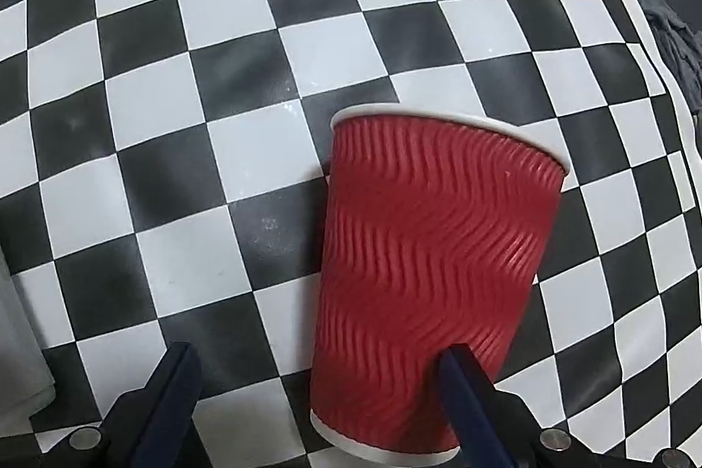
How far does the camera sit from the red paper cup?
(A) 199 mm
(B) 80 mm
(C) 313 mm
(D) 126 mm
D
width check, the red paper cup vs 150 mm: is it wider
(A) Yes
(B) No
B
